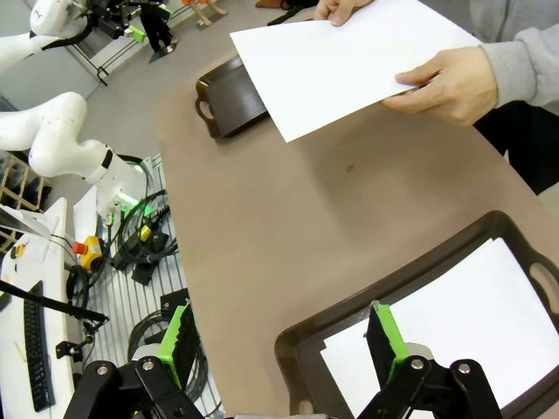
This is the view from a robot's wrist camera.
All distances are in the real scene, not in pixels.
Between the spot at pixel (319, 74) and the spot at pixel (486, 150), how far is it? 33.6 centimetres
How distant is the spot at pixel (60, 147) from the spot at pixel (427, 332)? 84.9 centimetres
If I'm looking through this camera, how far away is the spot at pixel (314, 121)? 29.4 centimetres
What's the length of the vector from the spot at pixel (111, 211) to the spot at pixel (314, 121)? 78.7 centimetres
Is the spot at pixel (25, 355) set back farther from the camera than the spot at pixel (427, 332)? Answer yes or no. yes
Depth estimate for the spot at pixel (319, 74), please. 32.0 centimetres
What's the camera's distance to the spot at pixel (486, 150)? 45.2 centimetres
Does the spot at pixel (111, 211) sit beyond the 40 centimetres mark from the camera? Answer yes or no. yes
